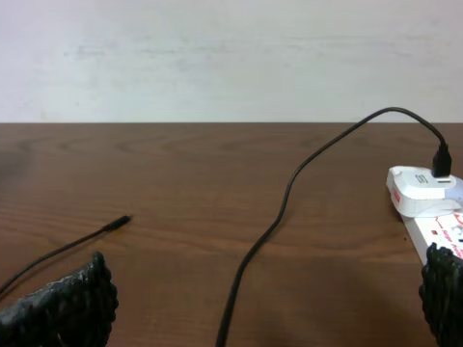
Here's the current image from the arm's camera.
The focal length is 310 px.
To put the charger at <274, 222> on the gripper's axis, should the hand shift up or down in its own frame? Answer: down
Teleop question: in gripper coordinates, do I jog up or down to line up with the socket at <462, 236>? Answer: down
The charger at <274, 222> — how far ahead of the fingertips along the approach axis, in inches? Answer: 9.3
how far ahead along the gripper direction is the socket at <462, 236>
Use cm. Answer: 17.4
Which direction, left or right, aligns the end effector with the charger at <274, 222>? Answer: right
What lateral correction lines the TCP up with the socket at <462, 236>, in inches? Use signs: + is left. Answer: -7.5
